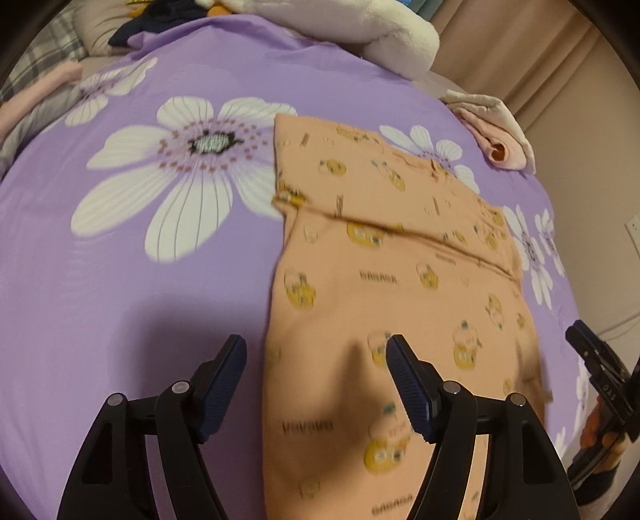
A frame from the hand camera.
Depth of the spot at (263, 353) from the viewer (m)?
0.130 m

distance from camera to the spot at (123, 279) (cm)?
11.5 cm

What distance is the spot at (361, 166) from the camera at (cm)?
23.4 cm

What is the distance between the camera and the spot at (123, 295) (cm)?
11.1 cm

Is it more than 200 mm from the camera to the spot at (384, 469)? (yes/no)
no

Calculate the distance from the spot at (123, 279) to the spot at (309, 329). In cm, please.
11.9 cm

